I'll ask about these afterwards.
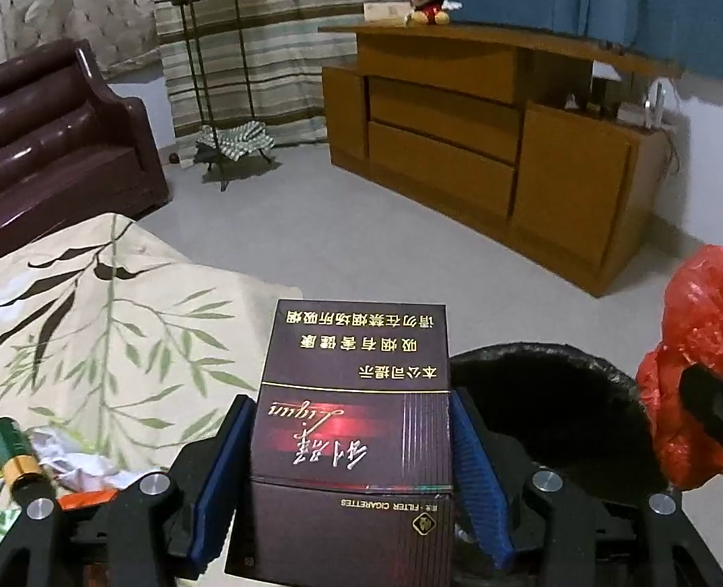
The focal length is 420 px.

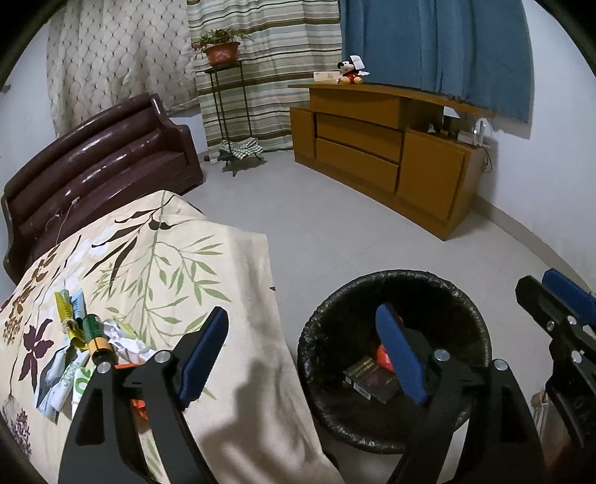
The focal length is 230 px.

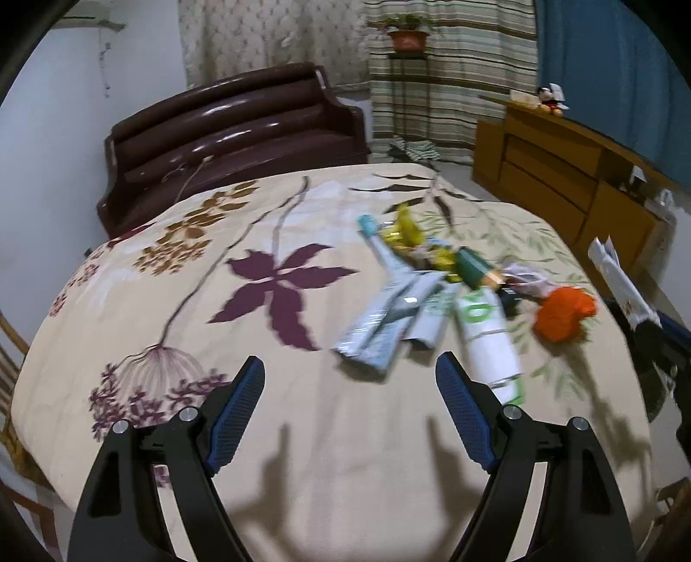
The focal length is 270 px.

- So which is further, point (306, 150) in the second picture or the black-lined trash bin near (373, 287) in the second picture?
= point (306, 150) in the second picture
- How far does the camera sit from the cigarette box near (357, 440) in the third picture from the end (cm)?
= 10.3
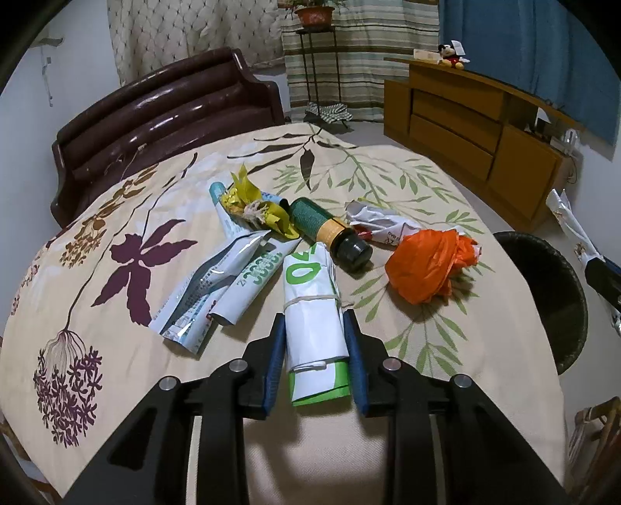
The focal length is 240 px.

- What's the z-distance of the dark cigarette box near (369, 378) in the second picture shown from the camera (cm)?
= 29.1
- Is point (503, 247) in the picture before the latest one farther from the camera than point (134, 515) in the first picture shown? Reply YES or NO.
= YES
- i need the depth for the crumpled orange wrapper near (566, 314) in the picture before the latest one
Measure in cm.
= 14.0
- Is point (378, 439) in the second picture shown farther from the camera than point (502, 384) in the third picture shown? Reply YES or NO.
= YES
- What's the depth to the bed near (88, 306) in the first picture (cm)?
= 26.3
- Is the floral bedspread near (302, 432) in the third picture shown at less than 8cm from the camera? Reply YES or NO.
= NO
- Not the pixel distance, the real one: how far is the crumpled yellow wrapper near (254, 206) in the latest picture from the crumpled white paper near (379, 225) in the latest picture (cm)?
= 9.3
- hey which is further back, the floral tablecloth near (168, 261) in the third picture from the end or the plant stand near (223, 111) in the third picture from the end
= plant stand
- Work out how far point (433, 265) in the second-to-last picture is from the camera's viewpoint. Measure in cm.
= 21.1
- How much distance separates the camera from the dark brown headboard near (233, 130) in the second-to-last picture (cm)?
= 160.6
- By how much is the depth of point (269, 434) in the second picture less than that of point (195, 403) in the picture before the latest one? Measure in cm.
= 5.0
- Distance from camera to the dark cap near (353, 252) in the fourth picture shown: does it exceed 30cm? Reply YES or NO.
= NO
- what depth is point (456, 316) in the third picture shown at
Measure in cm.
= 18.8
